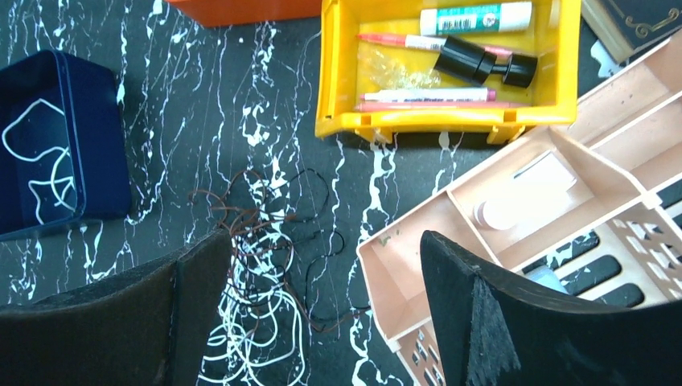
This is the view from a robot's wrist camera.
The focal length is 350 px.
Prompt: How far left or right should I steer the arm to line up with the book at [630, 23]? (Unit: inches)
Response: 8.2 in right

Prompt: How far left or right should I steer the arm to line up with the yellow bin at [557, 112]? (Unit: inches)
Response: 5.2 in right

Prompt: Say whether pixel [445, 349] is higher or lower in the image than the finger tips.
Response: lower

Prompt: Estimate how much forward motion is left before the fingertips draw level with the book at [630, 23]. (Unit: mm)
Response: 158 mm

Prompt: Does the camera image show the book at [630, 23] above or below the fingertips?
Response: above

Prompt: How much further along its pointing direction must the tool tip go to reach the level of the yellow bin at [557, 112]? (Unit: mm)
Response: 79 mm

